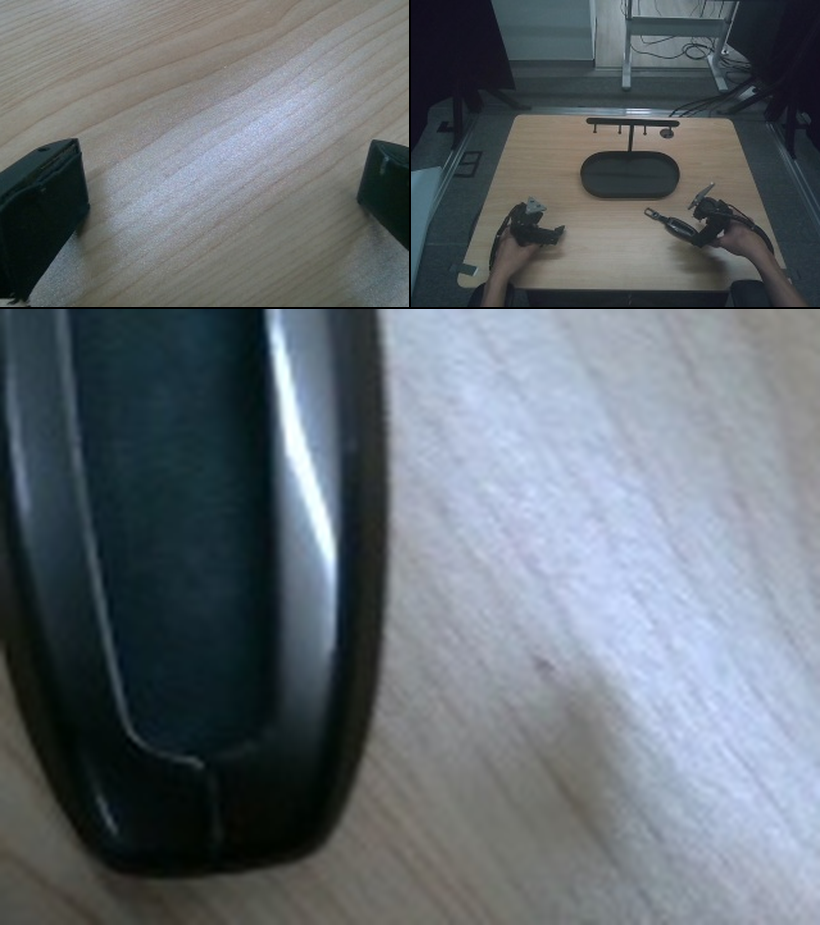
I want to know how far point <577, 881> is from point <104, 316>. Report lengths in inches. 3 inches
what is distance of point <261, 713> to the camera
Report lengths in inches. 4 inches
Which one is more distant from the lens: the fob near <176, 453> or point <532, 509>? point <532, 509>
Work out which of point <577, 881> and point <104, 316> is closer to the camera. point <104, 316>
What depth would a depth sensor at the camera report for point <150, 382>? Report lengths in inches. 4 inches
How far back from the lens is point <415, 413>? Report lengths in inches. 5 inches
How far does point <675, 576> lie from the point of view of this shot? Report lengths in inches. 5 inches
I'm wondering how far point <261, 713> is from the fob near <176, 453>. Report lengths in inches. 1 inch
